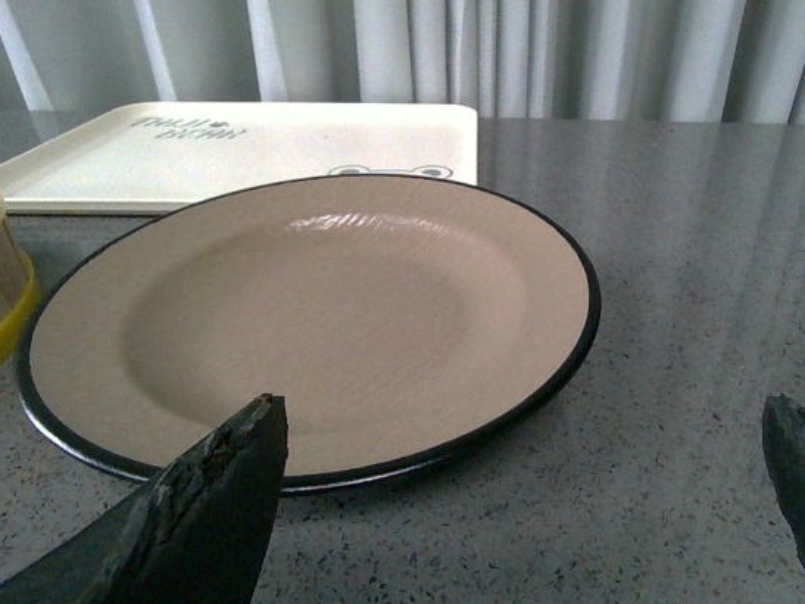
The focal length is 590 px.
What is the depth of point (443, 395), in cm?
24.3
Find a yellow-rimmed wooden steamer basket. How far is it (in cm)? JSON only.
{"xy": [16, 292], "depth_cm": 29.4}
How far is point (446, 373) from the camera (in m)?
0.254
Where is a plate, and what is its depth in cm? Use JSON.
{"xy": [412, 310], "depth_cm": 29.1}
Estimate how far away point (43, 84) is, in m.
0.658
